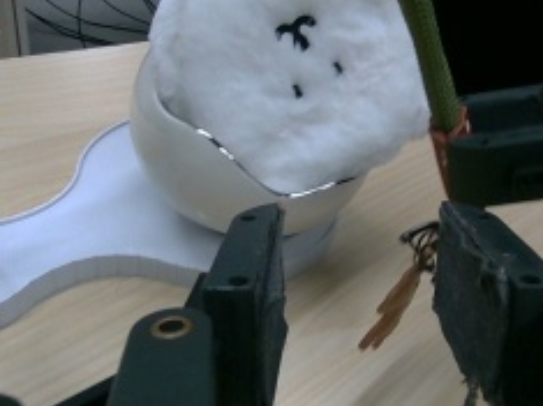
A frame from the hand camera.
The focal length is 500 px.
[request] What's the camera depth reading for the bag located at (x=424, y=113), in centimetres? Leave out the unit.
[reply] not in view
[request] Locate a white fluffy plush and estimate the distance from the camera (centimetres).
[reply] (x=283, y=58), 24.9 cm
